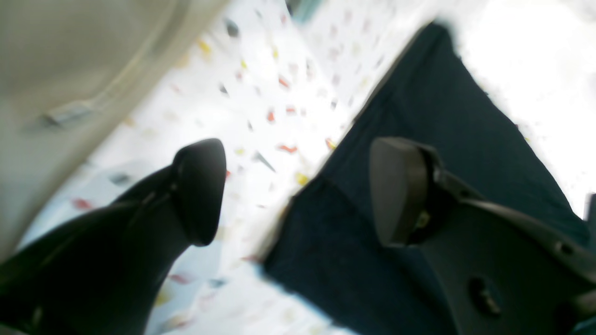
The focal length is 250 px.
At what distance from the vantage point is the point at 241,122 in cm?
20.7

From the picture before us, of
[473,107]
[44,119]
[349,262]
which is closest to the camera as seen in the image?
[44,119]

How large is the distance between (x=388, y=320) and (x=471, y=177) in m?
0.166

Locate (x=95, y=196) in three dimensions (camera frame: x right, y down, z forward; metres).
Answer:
(-0.134, 0.017, 0.162)

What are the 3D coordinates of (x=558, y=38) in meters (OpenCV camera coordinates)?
(0.390, -0.201, 0.375)

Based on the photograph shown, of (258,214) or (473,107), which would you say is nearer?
(258,214)

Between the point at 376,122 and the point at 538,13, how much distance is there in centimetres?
35.1

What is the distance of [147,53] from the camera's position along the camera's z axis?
187 mm

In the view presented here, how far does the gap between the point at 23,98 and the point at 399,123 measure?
11.71 inches

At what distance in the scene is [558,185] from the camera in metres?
0.325

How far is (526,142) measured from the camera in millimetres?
318

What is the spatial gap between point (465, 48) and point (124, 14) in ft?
1.160

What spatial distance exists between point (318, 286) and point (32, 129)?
23.0cm

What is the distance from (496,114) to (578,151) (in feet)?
0.551

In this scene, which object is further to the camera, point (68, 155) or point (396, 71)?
point (396, 71)

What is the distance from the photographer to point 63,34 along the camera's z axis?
167mm

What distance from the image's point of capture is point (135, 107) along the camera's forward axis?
18.0 centimetres

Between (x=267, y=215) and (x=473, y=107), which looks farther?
(x=473, y=107)

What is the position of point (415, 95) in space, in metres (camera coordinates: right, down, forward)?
(0.122, -0.081, 0.272)

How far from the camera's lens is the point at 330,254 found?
0.219 m

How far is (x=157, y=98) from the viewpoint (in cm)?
18.5

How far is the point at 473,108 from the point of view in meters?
0.290

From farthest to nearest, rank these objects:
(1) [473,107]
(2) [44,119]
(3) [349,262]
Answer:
(1) [473,107], (3) [349,262], (2) [44,119]
